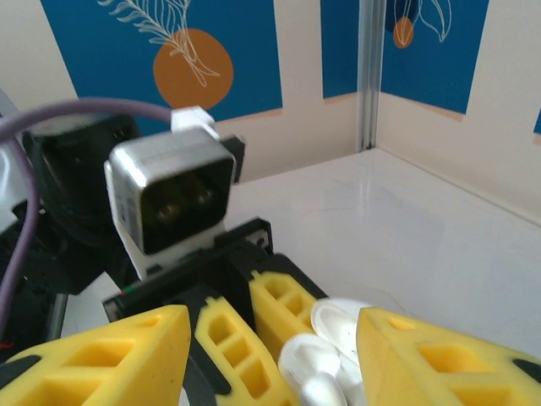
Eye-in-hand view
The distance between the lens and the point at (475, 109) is 23.4 inches.
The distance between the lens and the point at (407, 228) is 21.5 inches.
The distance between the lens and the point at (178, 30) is 24.7 inches.
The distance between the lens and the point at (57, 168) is 7.1 inches.
